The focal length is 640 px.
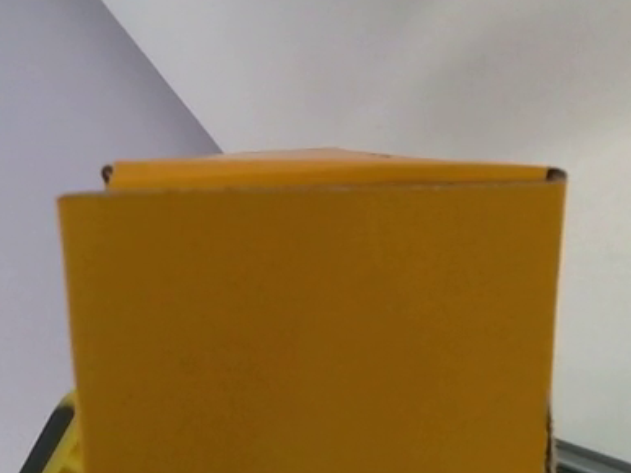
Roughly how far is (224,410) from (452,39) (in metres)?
0.258

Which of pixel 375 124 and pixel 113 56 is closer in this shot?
pixel 375 124

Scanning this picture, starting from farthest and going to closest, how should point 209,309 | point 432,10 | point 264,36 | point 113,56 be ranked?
point 113,56
point 264,36
point 432,10
point 209,309

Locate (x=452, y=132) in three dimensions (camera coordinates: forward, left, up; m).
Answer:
(0.329, -0.070, 0.053)

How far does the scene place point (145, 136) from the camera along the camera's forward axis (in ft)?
2.497

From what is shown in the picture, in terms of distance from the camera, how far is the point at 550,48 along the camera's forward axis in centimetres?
23.9

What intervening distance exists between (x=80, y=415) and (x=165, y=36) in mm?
603

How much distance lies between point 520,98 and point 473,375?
0.239 m

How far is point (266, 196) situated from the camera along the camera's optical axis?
5.1 cm

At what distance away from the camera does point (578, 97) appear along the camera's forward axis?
243 millimetres

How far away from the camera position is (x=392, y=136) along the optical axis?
383 mm

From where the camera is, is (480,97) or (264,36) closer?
(480,97)

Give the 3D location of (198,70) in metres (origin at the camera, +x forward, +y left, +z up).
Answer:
(0.604, 0.108, 0.152)

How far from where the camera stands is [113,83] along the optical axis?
0.755 meters

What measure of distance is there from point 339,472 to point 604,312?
308 millimetres

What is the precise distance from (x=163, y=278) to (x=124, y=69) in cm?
76.5

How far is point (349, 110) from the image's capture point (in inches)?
16.06

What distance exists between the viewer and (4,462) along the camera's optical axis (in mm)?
696

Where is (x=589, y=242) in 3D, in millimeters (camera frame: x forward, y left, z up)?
(296, -129, -3)

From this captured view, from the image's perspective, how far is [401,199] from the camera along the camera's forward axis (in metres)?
0.051

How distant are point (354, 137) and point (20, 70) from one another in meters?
0.474

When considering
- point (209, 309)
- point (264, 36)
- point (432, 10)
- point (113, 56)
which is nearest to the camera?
point (209, 309)

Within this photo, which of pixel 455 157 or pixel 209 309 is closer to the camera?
pixel 209 309
